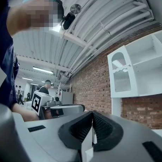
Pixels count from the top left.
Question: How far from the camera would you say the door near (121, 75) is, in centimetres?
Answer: ~47.8 centimetres

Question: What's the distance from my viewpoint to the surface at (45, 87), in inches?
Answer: ~56.4 inches

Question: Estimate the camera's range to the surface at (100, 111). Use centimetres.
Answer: ~99.8 centimetres

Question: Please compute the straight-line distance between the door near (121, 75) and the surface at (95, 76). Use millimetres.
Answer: ~904 millimetres

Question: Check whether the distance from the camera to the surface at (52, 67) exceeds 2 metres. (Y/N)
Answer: Y

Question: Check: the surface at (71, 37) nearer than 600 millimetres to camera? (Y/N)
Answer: N

